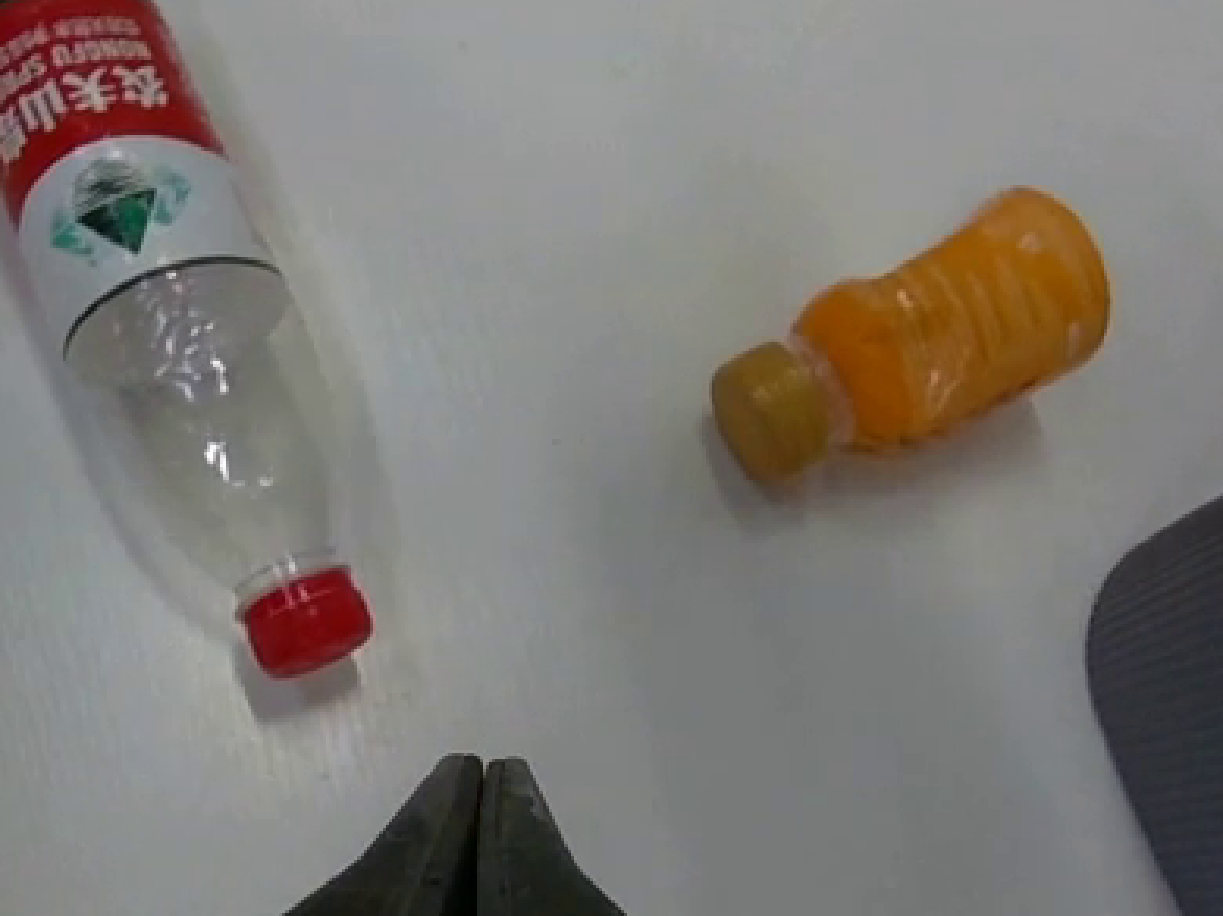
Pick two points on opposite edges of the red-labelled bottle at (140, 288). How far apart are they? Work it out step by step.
True size ≈ 6.2 cm
Edge pixels: (45, 332), (259, 235)
Size in pixels = √((259 - 45)² + (332 - 235)²) = 235 px
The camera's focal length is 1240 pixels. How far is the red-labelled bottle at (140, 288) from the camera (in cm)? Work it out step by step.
Distance from the camera = focal length · true size / size in pixels = 1240 · 6.2 / 235 = 32.7 cm
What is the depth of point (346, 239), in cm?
39.0
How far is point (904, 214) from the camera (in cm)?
43.9
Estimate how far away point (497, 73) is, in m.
0.42
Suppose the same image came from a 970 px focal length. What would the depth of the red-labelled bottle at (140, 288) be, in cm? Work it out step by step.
Distance from the camera = focal length · true size / size in pixels = 970 · 6.2 / 235 = 25.6 cm
